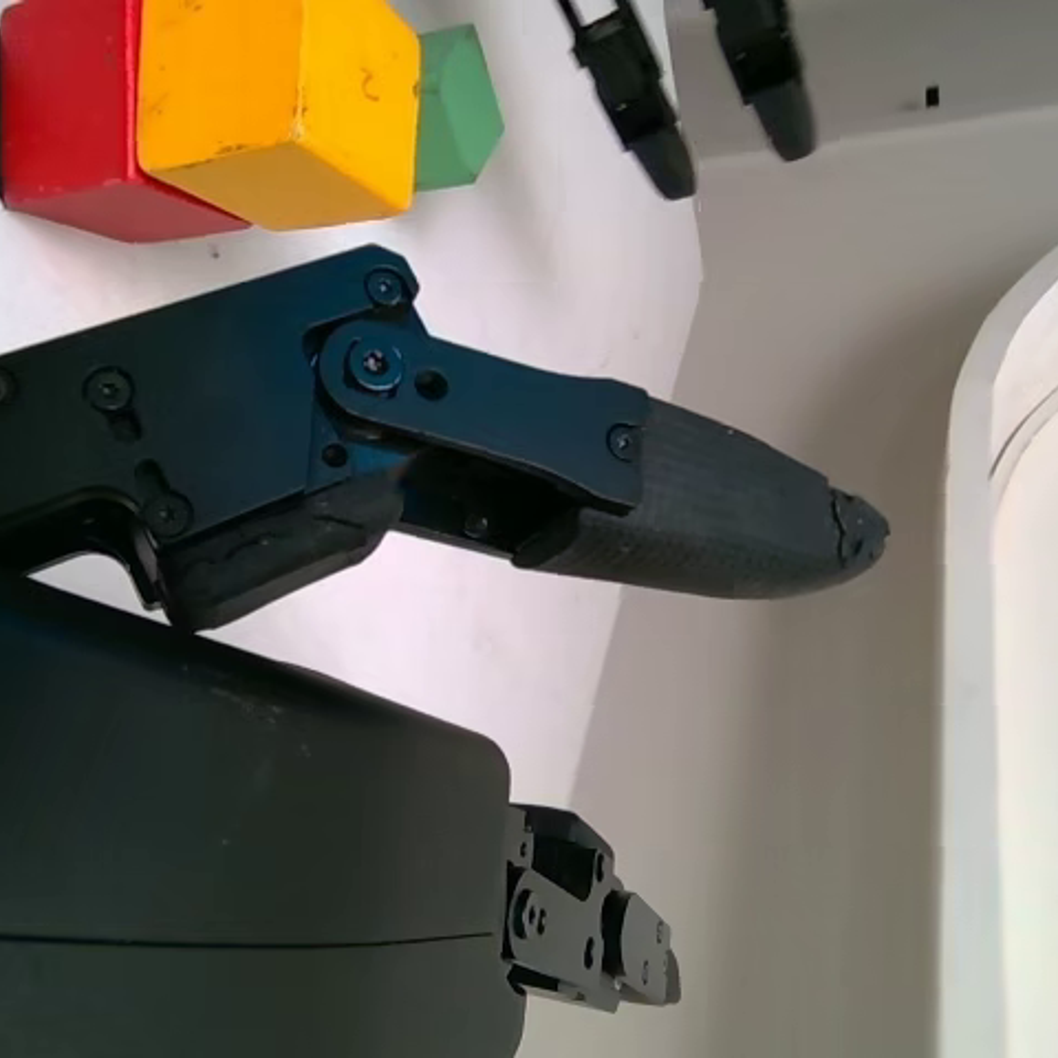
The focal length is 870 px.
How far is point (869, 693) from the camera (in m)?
0.798
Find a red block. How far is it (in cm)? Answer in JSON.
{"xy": [67, 49], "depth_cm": 20.4}
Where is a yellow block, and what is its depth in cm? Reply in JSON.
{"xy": [276, 104], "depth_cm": 18.0}
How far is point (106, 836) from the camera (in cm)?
5.9
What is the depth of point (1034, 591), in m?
0.834
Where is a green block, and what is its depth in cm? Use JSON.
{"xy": [463, 126], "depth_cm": 34.2}
